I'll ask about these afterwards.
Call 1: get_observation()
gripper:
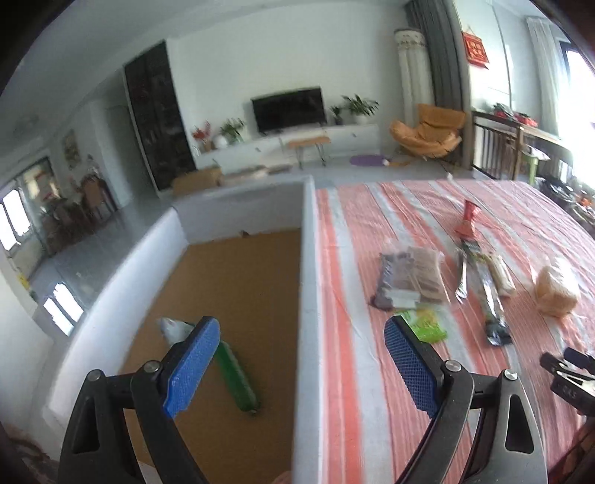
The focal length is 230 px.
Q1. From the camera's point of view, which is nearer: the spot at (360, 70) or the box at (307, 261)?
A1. the box at (307, 261)

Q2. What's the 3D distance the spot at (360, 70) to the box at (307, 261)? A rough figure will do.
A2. 2979mm

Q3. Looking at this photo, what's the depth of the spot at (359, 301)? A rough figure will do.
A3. 291mm

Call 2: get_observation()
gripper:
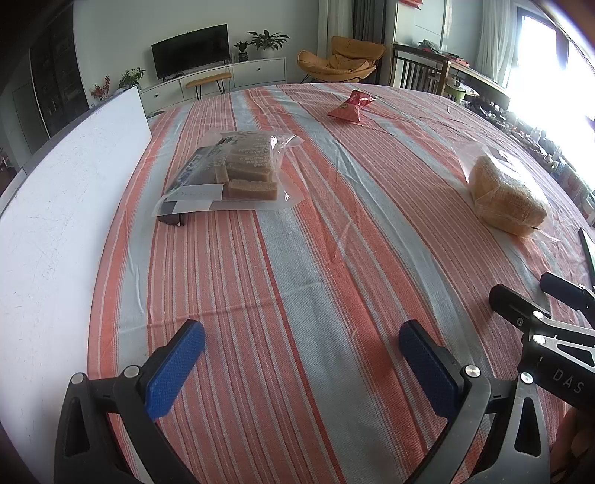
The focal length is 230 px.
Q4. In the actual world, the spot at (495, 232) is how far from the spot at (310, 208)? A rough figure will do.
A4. 173mm

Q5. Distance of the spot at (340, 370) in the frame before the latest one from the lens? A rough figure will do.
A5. 221mm

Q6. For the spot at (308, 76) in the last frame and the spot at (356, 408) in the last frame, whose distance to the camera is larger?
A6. the spot at (308, 76) in the last frame

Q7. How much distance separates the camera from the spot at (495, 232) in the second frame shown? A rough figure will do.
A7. 153mm

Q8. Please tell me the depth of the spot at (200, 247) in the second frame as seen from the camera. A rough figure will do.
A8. 143mm

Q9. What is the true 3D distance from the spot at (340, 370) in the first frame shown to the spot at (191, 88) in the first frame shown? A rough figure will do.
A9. 3324mm

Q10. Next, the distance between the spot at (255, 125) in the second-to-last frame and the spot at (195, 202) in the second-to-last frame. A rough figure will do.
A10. 2611mm

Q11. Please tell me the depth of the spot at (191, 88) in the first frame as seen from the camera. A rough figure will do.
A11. 2140mm

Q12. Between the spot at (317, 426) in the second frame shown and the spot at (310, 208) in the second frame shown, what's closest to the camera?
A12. the spot at (317, 426) in the second frame shown

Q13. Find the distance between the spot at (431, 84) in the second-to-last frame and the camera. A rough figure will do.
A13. 1771mm

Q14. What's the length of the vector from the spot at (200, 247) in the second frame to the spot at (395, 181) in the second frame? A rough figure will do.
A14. 171mm

